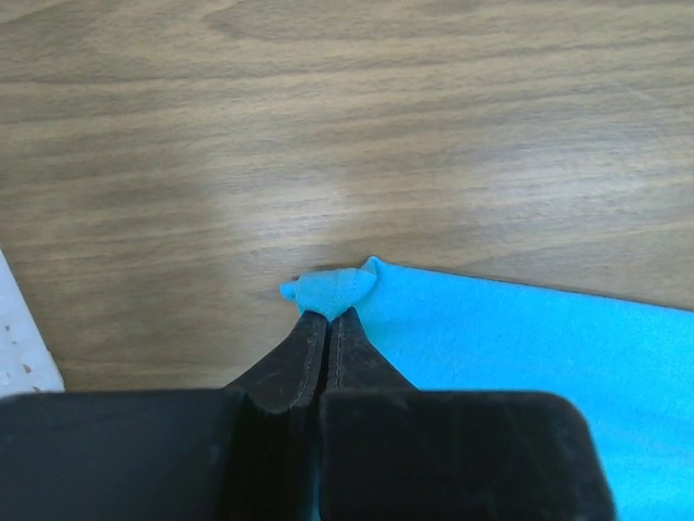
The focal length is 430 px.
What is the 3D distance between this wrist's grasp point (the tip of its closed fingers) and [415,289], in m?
0.03

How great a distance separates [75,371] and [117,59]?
118mm

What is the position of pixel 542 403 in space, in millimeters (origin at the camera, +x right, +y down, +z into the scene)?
(15, 11, 33)

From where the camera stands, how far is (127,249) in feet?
0.51

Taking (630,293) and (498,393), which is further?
(630,293)

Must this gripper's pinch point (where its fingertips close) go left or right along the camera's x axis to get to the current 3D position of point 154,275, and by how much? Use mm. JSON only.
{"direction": "left", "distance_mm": 67}

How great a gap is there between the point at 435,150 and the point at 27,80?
144 millimetres

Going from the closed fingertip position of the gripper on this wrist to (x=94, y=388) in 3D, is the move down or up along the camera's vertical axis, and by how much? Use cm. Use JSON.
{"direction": "down", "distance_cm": 3.2}

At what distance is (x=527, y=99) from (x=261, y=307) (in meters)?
0.12

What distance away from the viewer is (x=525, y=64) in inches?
5.35

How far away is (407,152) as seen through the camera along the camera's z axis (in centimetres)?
14.3

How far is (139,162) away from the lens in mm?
150

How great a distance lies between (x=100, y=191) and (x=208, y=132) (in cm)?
4.6

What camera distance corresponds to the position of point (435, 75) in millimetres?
138

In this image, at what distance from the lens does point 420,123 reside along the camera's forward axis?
0.464 ft

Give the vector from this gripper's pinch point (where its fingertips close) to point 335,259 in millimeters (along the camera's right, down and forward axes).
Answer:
(1, -19, 1)

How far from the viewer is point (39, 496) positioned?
29 mm

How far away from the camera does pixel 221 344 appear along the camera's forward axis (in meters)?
0.16

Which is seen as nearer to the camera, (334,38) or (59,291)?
(334,38)

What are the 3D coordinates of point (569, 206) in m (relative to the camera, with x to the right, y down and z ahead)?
(0.074, -0.020, 0.142)

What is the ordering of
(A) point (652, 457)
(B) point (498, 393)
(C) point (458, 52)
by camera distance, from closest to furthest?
1. (B) point (498, 393)
2. (C) point (458, 52)
3. (A) point (652, 457)

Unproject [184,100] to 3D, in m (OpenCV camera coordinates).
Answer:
(-0.057, -0.057, 0.145)

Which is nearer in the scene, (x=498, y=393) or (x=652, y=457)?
(x=498, y=393)

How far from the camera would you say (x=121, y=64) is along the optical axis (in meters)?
0.14

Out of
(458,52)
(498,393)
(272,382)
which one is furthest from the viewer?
(458,52)

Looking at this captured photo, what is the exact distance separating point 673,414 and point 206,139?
0.19 meters

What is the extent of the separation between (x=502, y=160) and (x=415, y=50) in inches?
1.81
